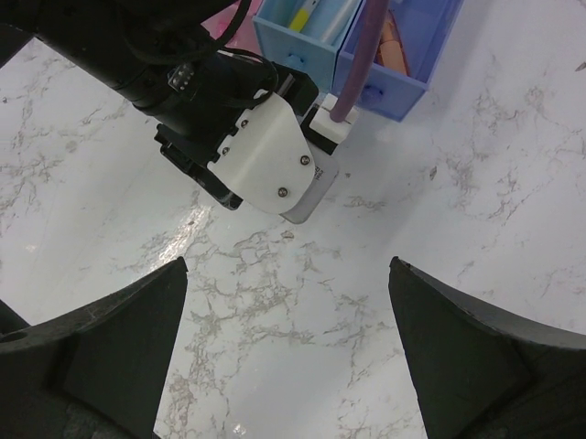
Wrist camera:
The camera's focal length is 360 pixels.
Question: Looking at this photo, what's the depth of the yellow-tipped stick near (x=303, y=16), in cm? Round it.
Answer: Looking through the camera, the yellow-tipped stick near (x=303, y=16) is about 35cm away.

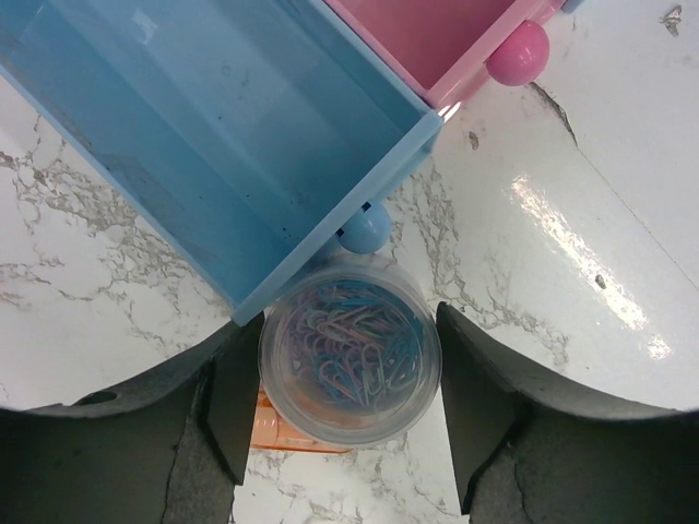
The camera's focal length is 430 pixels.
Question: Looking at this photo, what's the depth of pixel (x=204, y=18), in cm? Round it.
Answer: Looking through the camera, pixel (x=204, y=18) is about 18cm away.

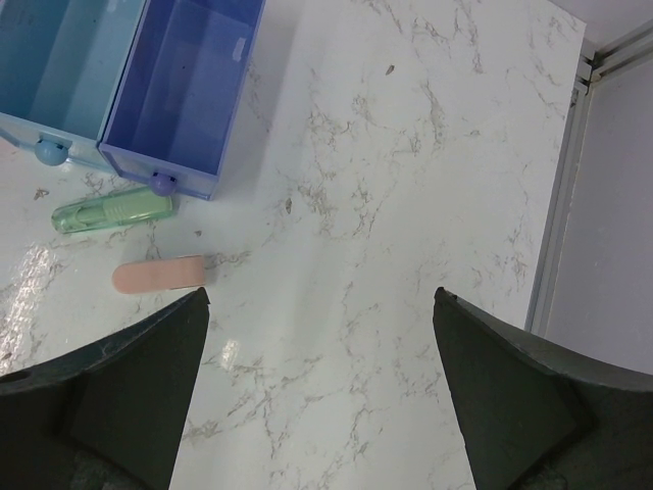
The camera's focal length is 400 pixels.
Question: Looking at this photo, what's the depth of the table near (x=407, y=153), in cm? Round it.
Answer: Looking through the camera, the table near (x=407, y=153) is about 39cm away.

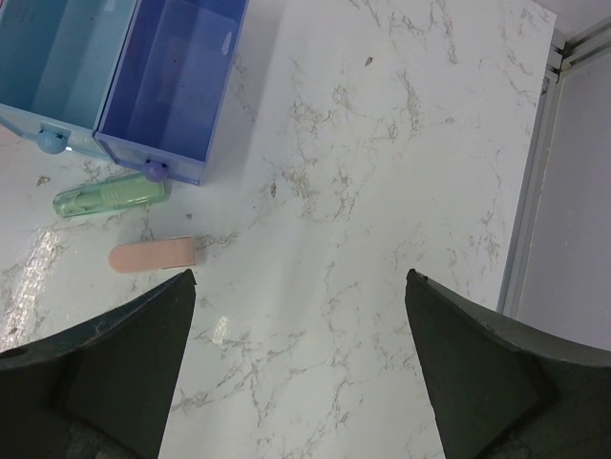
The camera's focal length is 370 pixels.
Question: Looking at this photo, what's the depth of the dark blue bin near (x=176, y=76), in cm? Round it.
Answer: Looking through the camera, the dark blue bin near (x=176, y=76) is about 33cm away.

